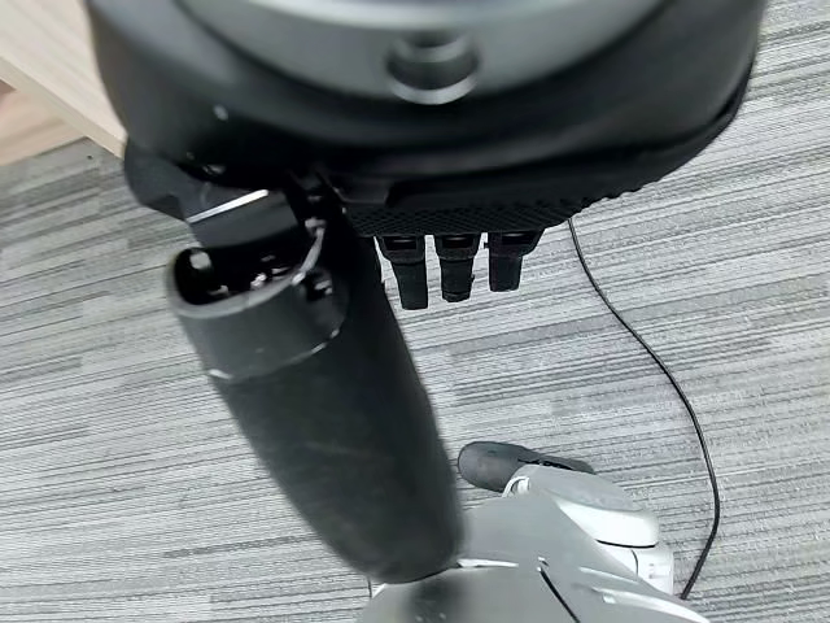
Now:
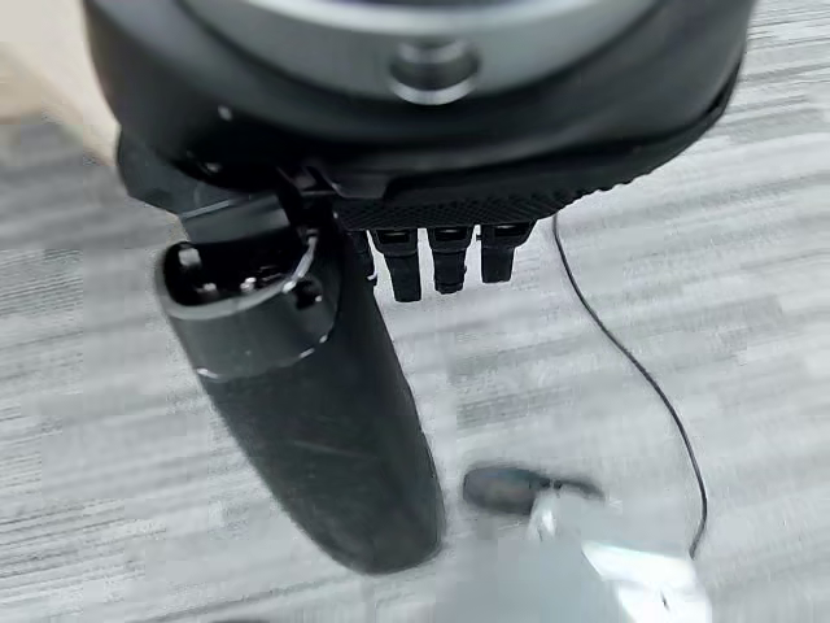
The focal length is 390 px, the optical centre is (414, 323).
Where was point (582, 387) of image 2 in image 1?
[586, 370]
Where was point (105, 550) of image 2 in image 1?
[172, 486]
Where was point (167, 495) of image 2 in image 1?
[218, 445]
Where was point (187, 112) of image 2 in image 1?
on the gripper
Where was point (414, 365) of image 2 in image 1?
[417, 343]
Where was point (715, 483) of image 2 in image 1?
[729, 477]
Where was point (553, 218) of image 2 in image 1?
hidden
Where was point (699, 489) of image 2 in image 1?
[710, 482]
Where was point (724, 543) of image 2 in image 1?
[735, 539]
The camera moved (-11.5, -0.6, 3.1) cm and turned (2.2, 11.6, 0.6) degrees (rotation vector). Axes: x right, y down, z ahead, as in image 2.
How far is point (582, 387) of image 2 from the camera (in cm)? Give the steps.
Same point in image 1: (586, 370)
Lens distortion: small
Corrected for the turn = (586, 370) rotated by (-2.2, -11.6, -0.6) degrees = (499, 380)
Parallax in x = 499 - 582 = -83 px
Pixels from centre = 499 - 414 = 85 px
Depth = (focal length * move right - pixels from centre * move ahead) / parallax = (390 * (-11.5) - 85 * 3.1) / (-83) = (-4485 - 263.5) / (-83) = -4748.5 / (-83) = 57.2 cm
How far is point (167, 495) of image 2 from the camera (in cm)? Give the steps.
Same point in image 1: (218, 445)
Lens distortion: small
Corrected for the turn = (218, 445) rotated by (-2.2, -11.6, -0.6) degrees = (104, 483)
Parallax in x = 104 - 167 = -63 px
Pixels from centre = 104 - 414 = -310 px
Depth = (focal length * move right - pixels from centre * move ahead) / parallax = (390 * (-11.5) - (-310) * 3.1) / (-63) = (-4485 - (-961)) / (-63) = -3524 / (-63) = 55.9 cm
